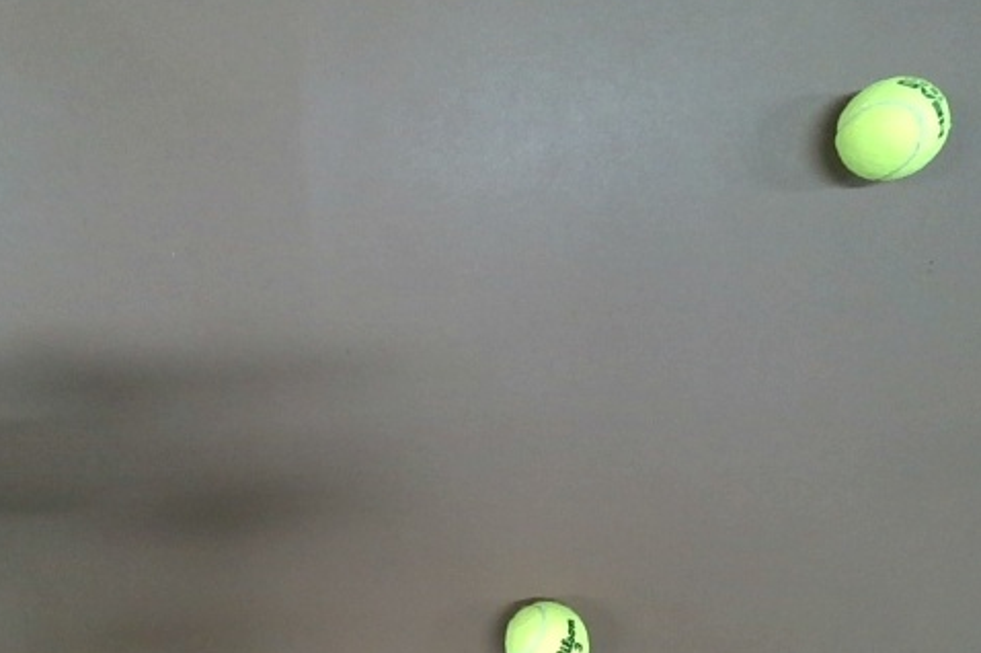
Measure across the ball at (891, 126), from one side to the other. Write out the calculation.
Real size ~ 6.6 cm
Edges: (871, 85), (914, 171)
Size in pixels = sqrt((914 - 871)**2 + (171 - 85)**2) = 96 px
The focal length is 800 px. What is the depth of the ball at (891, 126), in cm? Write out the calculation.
Depth = focal length * real size / size in pixels = 800 * 6.6 / 96 = 55.0 cm
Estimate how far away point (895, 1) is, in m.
0.55
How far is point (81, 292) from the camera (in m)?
0.62
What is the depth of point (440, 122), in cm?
58.4
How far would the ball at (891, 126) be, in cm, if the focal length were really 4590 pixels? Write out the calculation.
Depth = focal length * real size / size in pixels = 4590 * 6.6 / 96 = 315.6 cm
